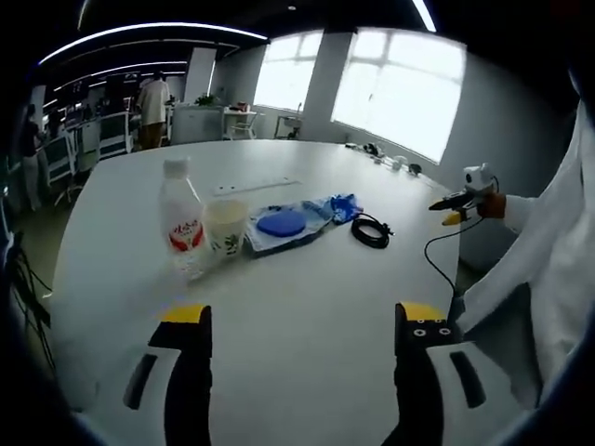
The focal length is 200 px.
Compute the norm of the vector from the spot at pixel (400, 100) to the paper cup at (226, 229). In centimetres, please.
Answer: about 271.0 cm
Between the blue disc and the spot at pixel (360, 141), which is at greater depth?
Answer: the spot at pixel (360, 141)
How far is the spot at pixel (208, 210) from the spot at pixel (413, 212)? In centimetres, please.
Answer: about 70.3 cm
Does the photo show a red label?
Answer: yep
